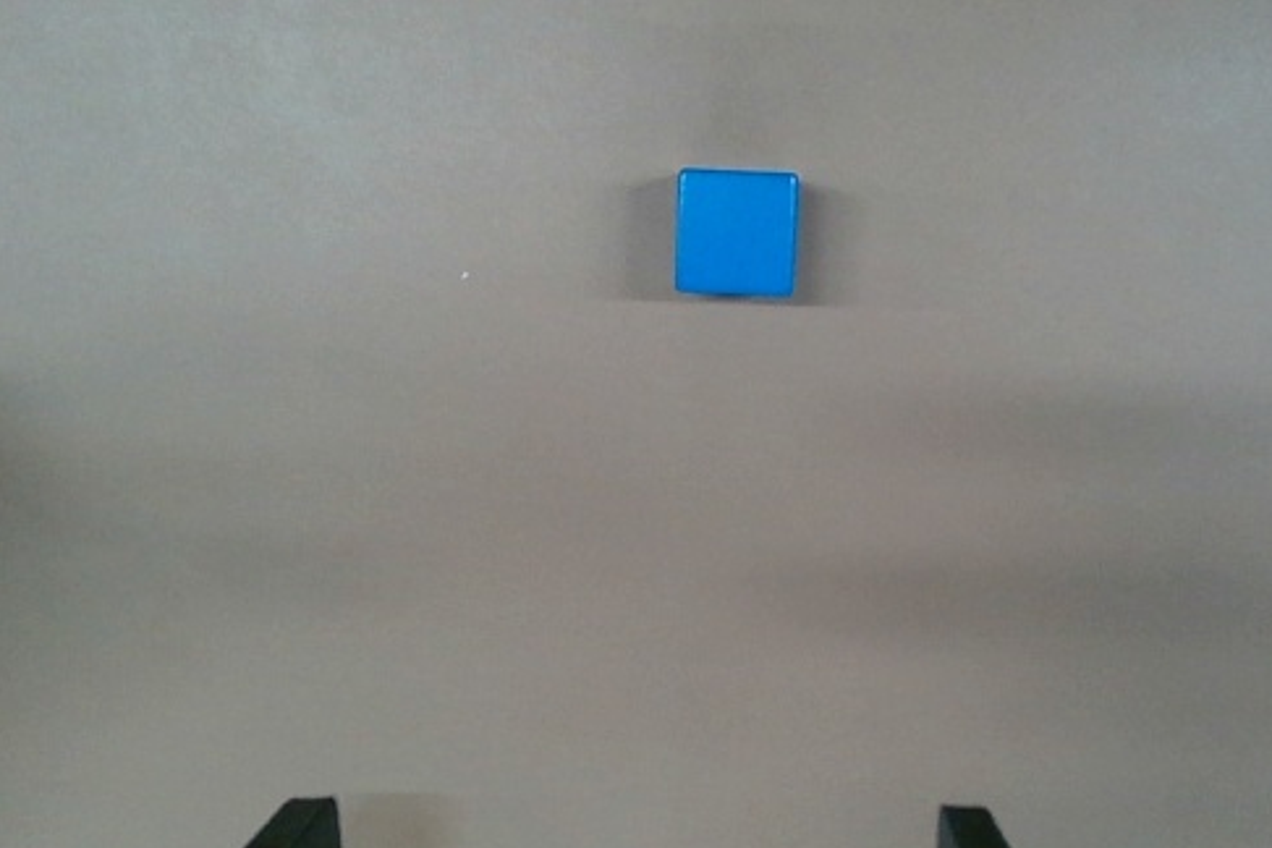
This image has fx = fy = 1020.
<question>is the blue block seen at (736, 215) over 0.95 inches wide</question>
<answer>yes</answer>
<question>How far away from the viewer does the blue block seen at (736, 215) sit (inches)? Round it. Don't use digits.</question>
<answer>sixteen inches</answer>
